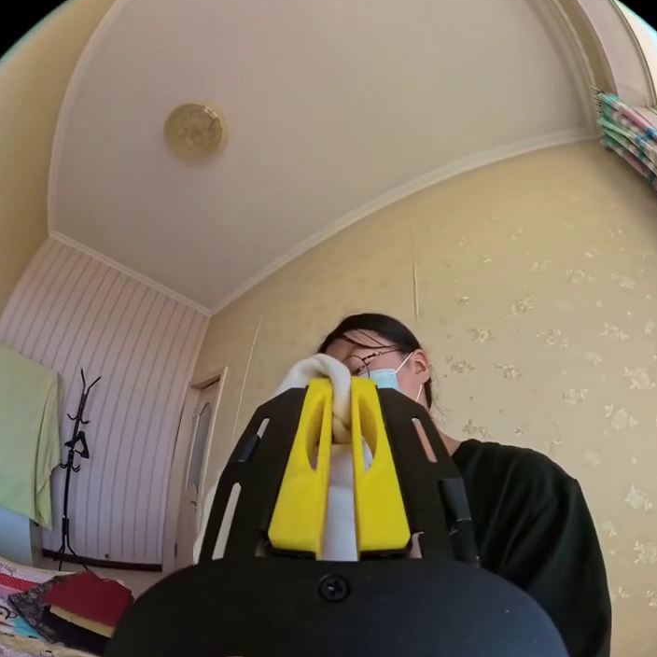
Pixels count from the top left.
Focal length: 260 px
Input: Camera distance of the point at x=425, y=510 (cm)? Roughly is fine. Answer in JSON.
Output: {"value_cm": 6}
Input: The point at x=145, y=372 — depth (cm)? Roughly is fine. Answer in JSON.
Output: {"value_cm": 204}
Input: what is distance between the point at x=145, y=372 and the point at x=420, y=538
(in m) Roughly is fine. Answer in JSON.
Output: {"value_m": 2.62}
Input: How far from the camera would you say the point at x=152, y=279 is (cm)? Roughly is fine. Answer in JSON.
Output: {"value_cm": 236}
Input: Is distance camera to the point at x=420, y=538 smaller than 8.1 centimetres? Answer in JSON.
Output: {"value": true}
